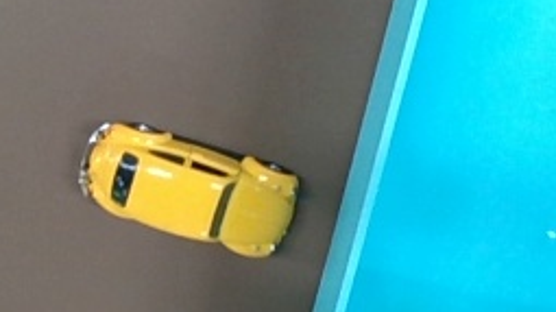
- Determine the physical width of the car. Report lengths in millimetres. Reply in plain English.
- My estimate is 46 mm.
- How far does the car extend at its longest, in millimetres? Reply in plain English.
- About 108 mm.
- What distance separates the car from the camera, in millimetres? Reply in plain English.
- Estimated at 407 mm.
